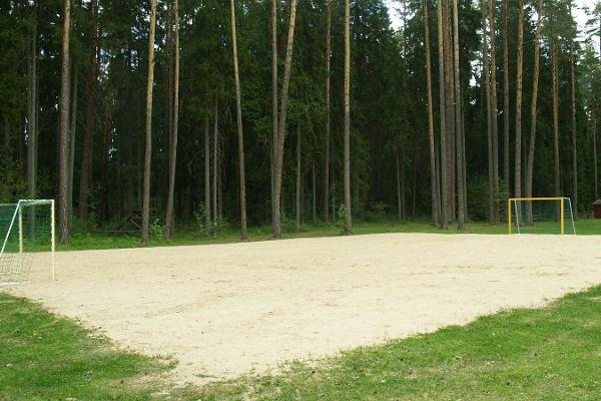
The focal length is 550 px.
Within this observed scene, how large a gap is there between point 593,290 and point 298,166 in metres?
21.5

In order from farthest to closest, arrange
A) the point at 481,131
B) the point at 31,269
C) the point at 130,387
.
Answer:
the point at 481,131 → the point at 31,269 → the point at 130,387

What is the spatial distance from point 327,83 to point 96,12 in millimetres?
12064

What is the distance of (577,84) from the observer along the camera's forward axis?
4103 cm

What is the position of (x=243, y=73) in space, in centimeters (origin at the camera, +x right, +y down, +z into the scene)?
(-283, -633, 2752)

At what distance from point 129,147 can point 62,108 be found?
1408cm

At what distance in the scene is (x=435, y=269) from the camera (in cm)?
1155

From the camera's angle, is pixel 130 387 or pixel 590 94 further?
pixel 590 94

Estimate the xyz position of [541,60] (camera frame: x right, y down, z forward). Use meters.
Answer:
(16.88, -9.79, 38.62)

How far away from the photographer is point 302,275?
1128cm

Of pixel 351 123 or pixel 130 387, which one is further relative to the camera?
pixel 351 123

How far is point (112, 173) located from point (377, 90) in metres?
17.9

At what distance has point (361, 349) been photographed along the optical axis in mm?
5438

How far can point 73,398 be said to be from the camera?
13.9 feet

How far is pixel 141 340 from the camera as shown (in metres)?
6.03

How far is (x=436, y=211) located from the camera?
30.5 meters

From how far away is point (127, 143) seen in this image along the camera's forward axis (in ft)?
111

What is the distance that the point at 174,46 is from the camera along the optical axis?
86.1ft

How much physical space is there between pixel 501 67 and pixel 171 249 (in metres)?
28.9

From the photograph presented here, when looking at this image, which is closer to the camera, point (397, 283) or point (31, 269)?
point (397, 283)

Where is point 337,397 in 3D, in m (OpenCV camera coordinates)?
(0.27, 1.47, 4.12)

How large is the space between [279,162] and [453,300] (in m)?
16.7

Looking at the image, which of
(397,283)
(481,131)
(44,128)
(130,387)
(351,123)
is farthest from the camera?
(481,131)
